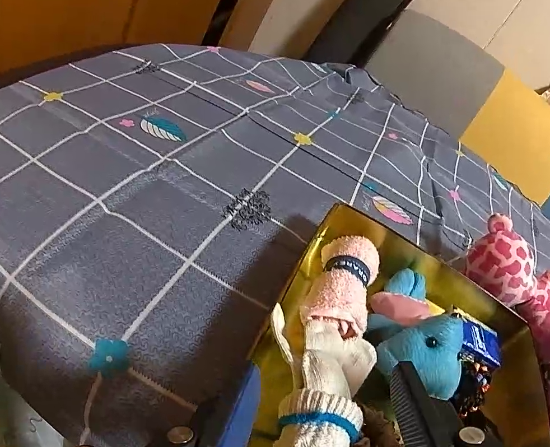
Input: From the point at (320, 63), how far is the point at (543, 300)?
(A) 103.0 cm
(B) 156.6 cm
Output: (A) 103.0 cm
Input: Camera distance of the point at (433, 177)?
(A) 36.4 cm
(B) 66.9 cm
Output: (B) 66.9 cm
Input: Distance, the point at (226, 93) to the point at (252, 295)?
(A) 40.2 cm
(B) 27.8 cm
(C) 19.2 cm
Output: (A) 40.2 cm
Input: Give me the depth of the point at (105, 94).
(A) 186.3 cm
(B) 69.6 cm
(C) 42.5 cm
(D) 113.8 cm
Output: (C) 42.5 cm
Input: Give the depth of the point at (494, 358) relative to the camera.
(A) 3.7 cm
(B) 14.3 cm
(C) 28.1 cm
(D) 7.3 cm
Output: (C) 28.1 cm
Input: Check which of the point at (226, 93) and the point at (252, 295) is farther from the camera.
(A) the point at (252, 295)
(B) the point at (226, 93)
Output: (B) the point at (226, 93)
